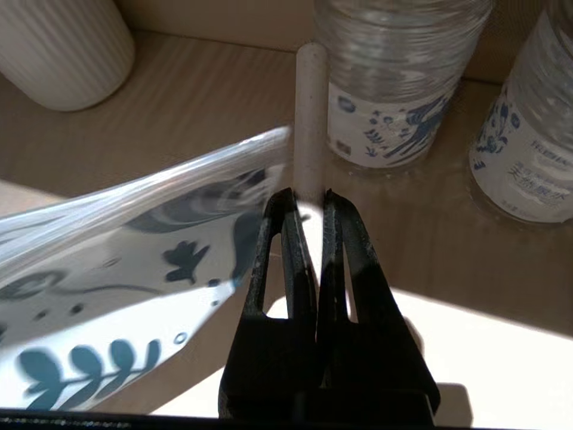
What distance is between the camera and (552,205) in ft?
0.572

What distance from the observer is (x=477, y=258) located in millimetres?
208

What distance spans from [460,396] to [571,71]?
146mm

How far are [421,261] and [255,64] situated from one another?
0.177m

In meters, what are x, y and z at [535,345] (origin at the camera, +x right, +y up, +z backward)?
(0.122, -0.064, -0.190)

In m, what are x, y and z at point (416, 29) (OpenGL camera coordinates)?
(0.043, 0.062, -0.129)

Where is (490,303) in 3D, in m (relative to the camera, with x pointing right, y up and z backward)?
(0.105, -0.045, -0.199)

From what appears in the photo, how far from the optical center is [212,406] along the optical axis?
195 millimetres

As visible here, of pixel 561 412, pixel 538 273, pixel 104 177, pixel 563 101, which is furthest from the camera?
pixel 104 177

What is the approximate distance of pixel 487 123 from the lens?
18.2cm

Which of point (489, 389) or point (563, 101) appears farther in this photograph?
point (489, 389)

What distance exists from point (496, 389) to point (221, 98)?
23.6cm

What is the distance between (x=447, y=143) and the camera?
23.3 cm

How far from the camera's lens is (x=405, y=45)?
13.5 centimetres

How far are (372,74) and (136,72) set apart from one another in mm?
209

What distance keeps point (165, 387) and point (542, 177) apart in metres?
0.204

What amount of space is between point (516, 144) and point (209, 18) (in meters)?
0.218

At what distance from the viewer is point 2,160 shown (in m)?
0.271

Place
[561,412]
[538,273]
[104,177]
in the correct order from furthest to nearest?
[104,177] > [538,273] > [561,412]

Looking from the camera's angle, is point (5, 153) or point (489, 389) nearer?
point (489, 389)

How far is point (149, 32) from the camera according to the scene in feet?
0.995

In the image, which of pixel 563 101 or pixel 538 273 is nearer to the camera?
pixel 563 101

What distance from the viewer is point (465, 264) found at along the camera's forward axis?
0.208m
